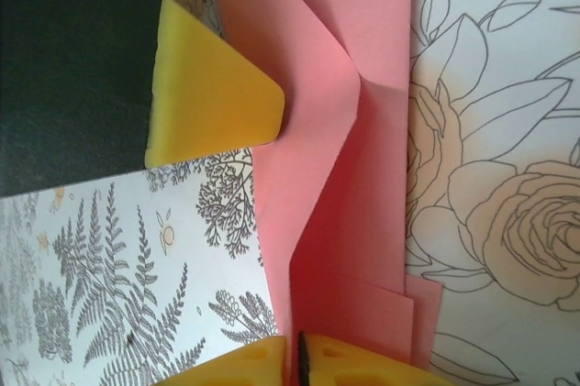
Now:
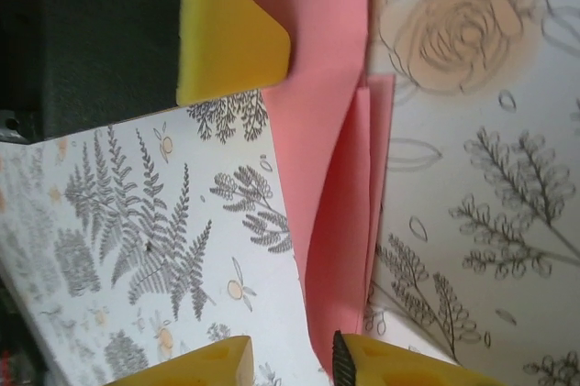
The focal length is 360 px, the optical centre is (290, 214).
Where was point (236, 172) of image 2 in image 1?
[242, 297]
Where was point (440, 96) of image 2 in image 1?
[524, 304]
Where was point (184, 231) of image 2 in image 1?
[173, 338]
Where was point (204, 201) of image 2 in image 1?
[200, 314]
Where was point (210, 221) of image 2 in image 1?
[204, 340]
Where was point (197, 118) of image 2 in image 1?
[206, 219]
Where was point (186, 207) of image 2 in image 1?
[179, 313]
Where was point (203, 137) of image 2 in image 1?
[210, 242]
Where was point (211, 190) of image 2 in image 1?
[210, 305]
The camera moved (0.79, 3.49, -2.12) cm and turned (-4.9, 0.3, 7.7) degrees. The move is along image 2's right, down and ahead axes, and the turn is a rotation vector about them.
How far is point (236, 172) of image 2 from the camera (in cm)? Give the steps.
Match in image 1: (242, 297)
Lens distortion: small
Corrected for the turn = (242, 297) rotated by (4.9, -0.3, -7.7) degrees = (250, 271)
Disparity in y = 271 - 172 = 99 px
Pixels from centre = 271 - 214 = 57 px
Depth = (focal length * move down - pixels from centre * move ahead) / disparity = (360 * 3.49 - 57 * (-2.12)) / 99 = (1256.4 - (-120.84)) / 99 = 1377.24 / 99 = 13.9 cm
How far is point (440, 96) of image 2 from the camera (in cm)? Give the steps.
Match in image 1: (524, 304)
Lens distortion: small
Corrected for the turn = (524, 304) rotated by (4.9, -0.3, -7.7) degrees = (526, 241)
Disparity in y = 241 - 96 = 145 px
Pixels from centre = 241 - 214 = 27 px
Depth = (focal length * move down - pixels from centre * move ahead) / disparity = (360 * 3.49 - 27 * (-2.12)) / 145 = (1256.4 - (-57.24)) / 145 = 1313.64 / 145 = 9.1 cm
